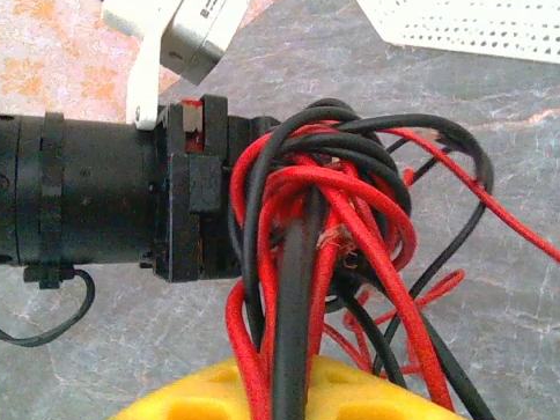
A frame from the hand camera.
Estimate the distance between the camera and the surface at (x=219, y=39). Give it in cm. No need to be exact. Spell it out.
Nineteen centimetres.
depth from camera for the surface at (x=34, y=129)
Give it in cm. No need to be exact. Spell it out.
Fifteen centimetres.
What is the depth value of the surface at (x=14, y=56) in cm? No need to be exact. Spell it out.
Fifty-five centimetres.
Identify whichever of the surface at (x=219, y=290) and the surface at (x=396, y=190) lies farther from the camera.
The surface at (x=219, y=290).
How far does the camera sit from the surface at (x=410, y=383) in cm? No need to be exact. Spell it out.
Twenty-four centimetres.
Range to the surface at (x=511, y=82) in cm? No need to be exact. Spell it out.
Thirty-seven centimetres.
